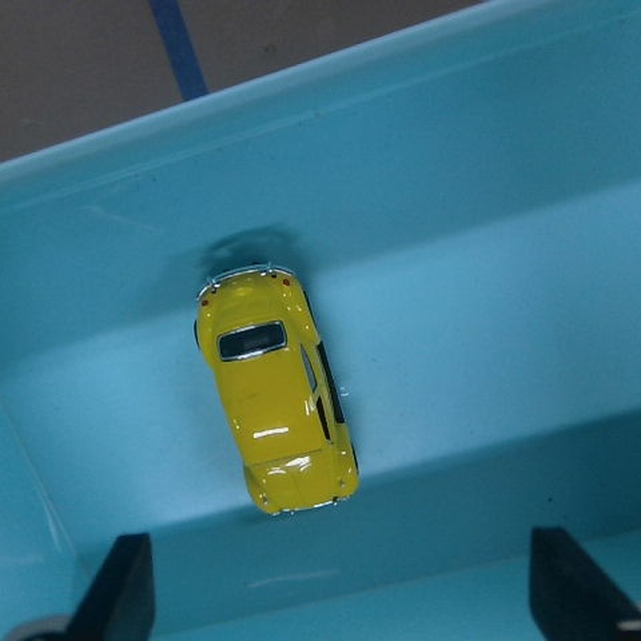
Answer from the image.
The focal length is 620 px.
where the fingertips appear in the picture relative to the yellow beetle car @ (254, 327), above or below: below
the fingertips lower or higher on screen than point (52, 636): higher
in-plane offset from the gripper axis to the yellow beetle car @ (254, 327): left: 26 mm; up: 47 mm
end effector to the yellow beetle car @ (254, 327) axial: 74 mm
